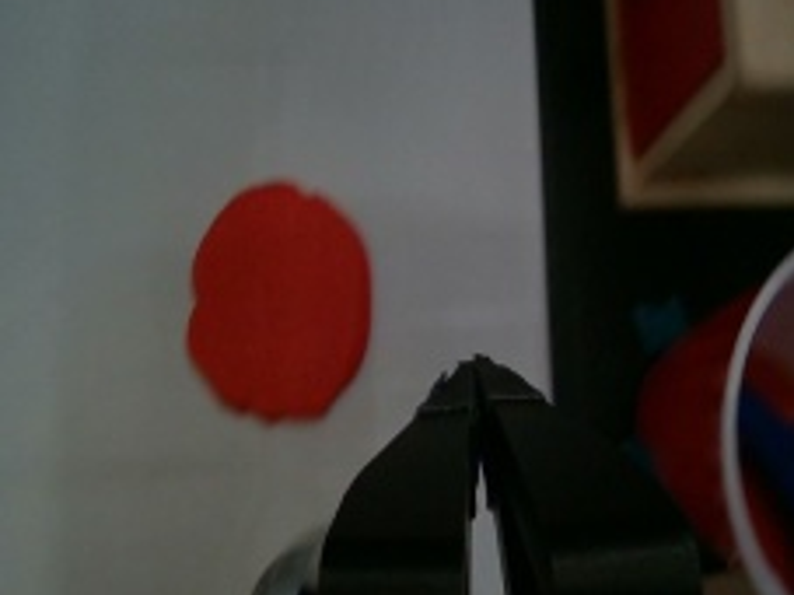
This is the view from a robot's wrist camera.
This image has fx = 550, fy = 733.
Please tell me the depth of the white cutting board located at (141, 85) as seen from the camera.
[1] 10.2 in [2] 20.5 in [3] 5.0 in

1

Please tell me the depth of the flat red dough located at (281, 302) as seen from the camera.
[1] 9.7 in [2] 3.6 in [3] 5.9 in [4] 2.2 in

1

Please check if the flat red dough located at (281, 302)'s width goes beyond 2.2 in.
[1] No [2] Yes

2

Give an estimate of the distance between the white cutting board located at (141, 85) and the flat red dough located at (281, 302).
[1] 1.2 in [2] 4.2 in [3] 1.8 in [4] 2.7 in

2

